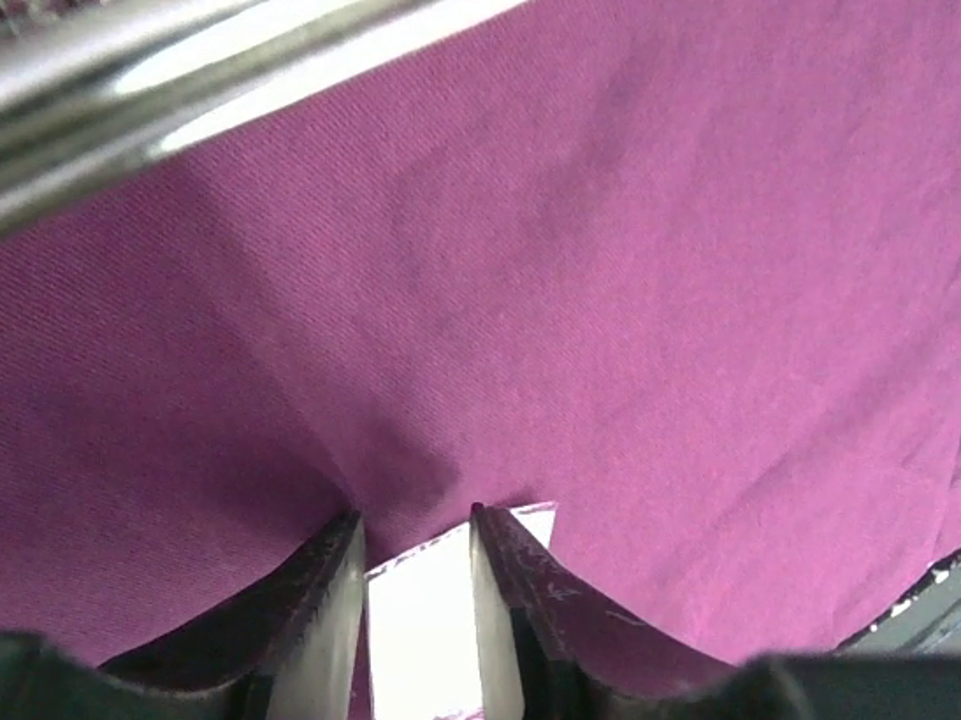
how much further does the gripper need to advance to be level with the cloth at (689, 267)
In centimetres, please. A rough figure will do. Reply in plain English. Answer: I'd say 4 cm.
Are you pointing at the cloth closely enough that the miss is under 3.5 cm? Answer: No.
